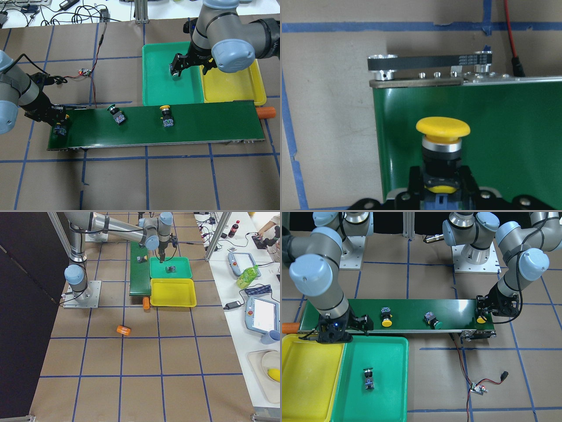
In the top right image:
Measured along its longest side, the yellow button at pixel (x=443, y=126) is about 3.8cm.
